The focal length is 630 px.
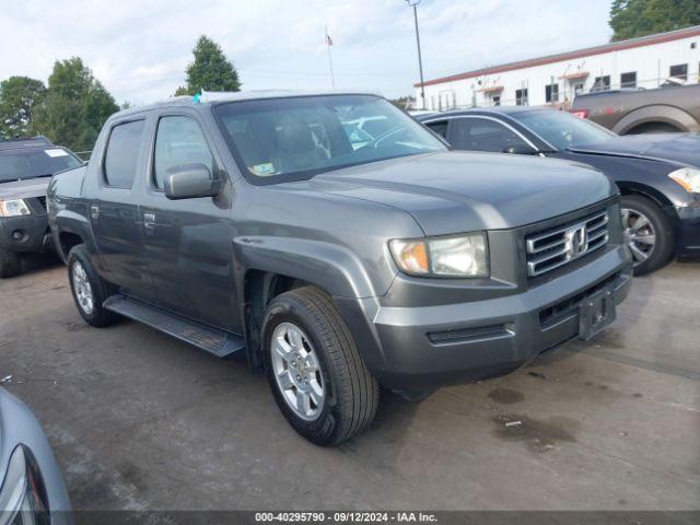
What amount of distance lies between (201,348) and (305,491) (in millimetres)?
1275

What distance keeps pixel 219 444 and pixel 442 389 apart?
1.31 meters

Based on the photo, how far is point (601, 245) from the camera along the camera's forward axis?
3303 mm

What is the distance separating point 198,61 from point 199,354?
65817mm

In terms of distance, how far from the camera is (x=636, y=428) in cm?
309

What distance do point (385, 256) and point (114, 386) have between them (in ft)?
8.54

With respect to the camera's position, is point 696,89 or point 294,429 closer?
point 294,429

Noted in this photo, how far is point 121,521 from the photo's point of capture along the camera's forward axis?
9.19ft

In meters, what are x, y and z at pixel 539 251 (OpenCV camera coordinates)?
(0.86, -0.05, 2.83)

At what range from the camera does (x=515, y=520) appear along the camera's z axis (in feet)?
8.22

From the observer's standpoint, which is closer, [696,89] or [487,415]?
[487,415]

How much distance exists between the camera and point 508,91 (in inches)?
1955

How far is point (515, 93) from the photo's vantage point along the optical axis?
4931 centimetres

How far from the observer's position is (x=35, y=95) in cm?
6781

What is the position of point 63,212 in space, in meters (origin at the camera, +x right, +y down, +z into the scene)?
(-2.56, -0.45, 5.61)

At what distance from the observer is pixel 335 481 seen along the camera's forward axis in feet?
9.56

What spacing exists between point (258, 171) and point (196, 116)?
646 mm

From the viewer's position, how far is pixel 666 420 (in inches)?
123

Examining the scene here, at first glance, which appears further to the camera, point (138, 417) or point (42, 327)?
point (42, 327)

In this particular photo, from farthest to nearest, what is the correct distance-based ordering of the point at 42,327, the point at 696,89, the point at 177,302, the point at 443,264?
the point at 696,89
the point at 42,327
the point at 177,302
the point at 443,264

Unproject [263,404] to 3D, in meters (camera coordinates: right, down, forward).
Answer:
(-0.53, 0.86, 3.79)

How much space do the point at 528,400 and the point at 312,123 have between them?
210 cm

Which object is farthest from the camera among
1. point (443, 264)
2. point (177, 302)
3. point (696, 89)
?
point (696, 89)
